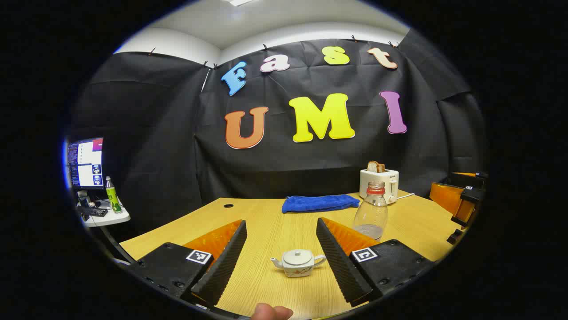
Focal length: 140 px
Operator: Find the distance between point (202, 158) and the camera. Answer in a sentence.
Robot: From the lens, point (202, 158) is about 34.8 inches away.
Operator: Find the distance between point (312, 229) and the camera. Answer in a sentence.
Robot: From the lens, point (312, 229) is about 16.0 inches away.
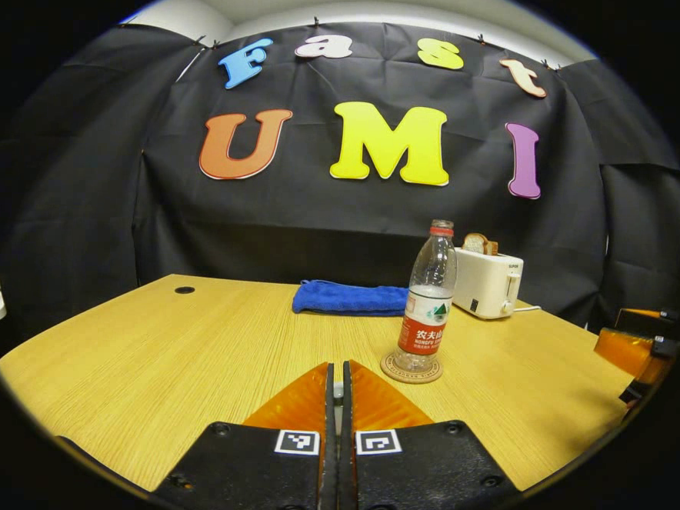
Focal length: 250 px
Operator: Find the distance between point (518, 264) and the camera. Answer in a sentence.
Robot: From the lens, point (518, 264) is about 17.1 inches away.
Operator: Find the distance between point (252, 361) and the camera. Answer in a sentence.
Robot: From the lens, point (252, 361) is about 11.1 inches away.
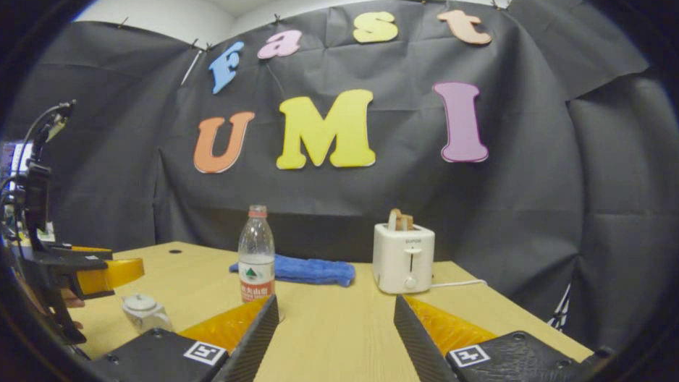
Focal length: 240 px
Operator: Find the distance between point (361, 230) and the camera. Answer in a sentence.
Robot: From the lens, point (361, 230) is about 28.5 inches away.
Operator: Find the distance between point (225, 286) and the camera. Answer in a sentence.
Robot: From the lens, point (225, 286) is about 18.3 inches away.
